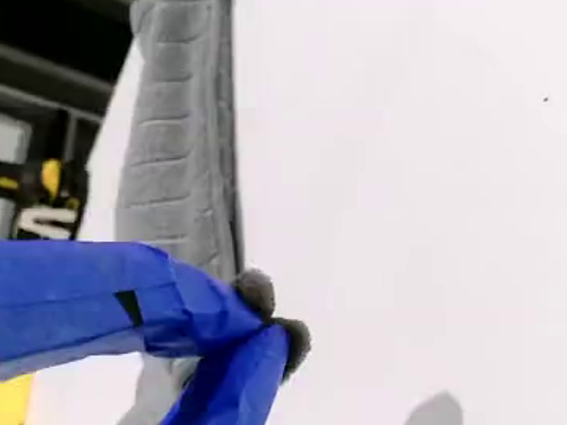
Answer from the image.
The spot at [367, 270] closer than the spot at [30, 209]?
[A] Yes [B] No
A
The spot at [411, 166] closer than the spot at [3, 173]?
[A] No [B] Yes
B
The spot at [357, 302] closer than the spot at [452, 305]?
[A] Yes [B] No
B
Checking: how far is the spot at [488, 33] from my camera right now?
[A] 0.321 metres [B] 0.087 metres [C] 0.167 metres
C
What is the direct line distance between the spot at [452, 305] and the spot at [488, 33]?
[A] 0.065 metres [B] 0.015 metres [C] 0.136 metres [D] 0.031 metres
A
